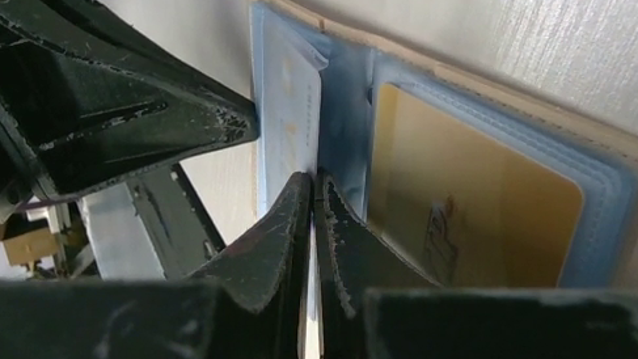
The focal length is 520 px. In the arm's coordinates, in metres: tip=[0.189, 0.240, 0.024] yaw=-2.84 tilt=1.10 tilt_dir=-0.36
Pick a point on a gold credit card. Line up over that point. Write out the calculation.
Gold credit card: pixel (474, 212)
Going straight down, the gripper lands at: (355, 172)
Gap right in the picture ≈ 0.051 m
Gap up in the picture ≈ 0.011 m, ignoring height (the point only appears below the landing spot because of the viewpoint)
Picture right, in the arm's axes = (cos(yaw), sin(yaw)) = (cos(-2.84), sin(-2.84)) = (-0.955, -0.297)
Picture up, in the arm's axes = (-sin(yaw), cos(yaw)) = (0.297, -0.955)
Move = gap right · picture right + gap up · picture up = 0.051 · (-0.955, -0.297) + 0.011 · (0.297, -0.955) = (-0.045, -0.026) m
New position = tip + move = (0.189, 0.240) + (-0.045, -0.026) = (0.144, 0.214) m
Distance to move = √((-0.045)² + (-0.026)²) = 0.052 m
Lined up to begin with (within 0.02 m)? 0.052 ≥ 0.02, so no
